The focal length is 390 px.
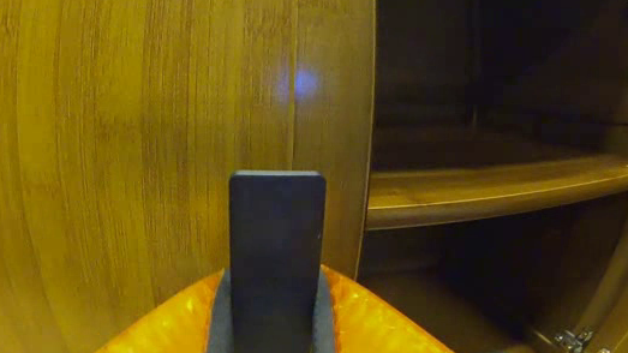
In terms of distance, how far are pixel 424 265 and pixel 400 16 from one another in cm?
45.2

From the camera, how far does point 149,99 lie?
5.88 inches

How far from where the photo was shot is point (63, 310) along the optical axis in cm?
17.5

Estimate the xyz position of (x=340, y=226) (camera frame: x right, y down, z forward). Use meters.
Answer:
(0.012, 0.027, 0.179)

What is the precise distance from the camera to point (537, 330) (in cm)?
36.2

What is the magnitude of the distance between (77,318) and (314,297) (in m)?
0.14

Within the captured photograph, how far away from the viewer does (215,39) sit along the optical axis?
147 millimetres

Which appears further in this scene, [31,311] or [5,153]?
[31,311]

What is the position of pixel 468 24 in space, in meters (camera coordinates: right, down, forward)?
(0.245, -0.249, 0.511)

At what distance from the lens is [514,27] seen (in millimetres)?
416

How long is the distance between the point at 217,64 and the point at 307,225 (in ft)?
0.28

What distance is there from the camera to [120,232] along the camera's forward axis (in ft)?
0.55

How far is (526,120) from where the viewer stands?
0.42m

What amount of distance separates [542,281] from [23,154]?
48.2 centimetres

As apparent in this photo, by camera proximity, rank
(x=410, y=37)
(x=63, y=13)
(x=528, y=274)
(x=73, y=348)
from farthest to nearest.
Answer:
(x=410, y=37) > (x=528, y=274) > (x=73, y=348) > (x=63, y=13)

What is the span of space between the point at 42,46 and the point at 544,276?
19.49 inches

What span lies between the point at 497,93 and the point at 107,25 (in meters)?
0.48

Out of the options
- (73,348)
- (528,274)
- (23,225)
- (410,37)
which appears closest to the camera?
(23,225)

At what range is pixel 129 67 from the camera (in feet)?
0.47

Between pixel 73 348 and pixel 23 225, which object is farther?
pixel 73 348

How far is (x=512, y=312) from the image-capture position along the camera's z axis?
415 millimetres

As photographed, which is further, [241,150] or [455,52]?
[455,52]

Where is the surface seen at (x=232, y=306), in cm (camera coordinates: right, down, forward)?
(-2.9, 5.7, 13.6)
